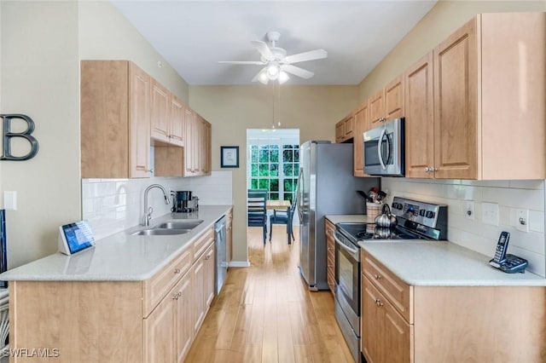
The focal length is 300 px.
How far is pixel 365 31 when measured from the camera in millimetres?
2795

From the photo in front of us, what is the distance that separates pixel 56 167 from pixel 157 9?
1.47m

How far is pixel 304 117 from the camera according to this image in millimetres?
4434

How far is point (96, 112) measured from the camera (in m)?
1.91

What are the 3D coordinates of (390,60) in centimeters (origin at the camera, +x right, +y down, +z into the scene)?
(128, -132, 328)

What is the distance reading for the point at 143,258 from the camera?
1708 millimetres

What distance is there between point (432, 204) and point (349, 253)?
733 millimetres

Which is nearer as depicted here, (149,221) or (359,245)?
(359,245)

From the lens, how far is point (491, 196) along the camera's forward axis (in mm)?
1722

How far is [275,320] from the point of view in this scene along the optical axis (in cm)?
282

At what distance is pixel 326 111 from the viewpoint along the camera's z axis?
4.44 metres

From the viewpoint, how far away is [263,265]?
4520mm

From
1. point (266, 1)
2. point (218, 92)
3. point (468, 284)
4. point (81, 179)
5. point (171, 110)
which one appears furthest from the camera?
point (218, 92)

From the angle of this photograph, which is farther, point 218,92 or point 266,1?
point 218,92

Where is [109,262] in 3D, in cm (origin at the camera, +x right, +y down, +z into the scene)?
(-88, 44, 162)

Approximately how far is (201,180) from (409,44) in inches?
123

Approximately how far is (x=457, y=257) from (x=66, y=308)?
210 cm

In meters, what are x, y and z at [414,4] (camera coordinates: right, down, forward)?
(1.12, -1.40, 2.37)

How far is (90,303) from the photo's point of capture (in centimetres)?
145

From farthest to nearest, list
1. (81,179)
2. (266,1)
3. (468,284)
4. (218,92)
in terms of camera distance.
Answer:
(218,92) > (266,1) > (81,179) > (468,284)

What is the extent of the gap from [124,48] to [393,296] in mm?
2746

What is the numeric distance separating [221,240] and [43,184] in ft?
6.19

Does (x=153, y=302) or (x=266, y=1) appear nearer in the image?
(x=153, y=302)
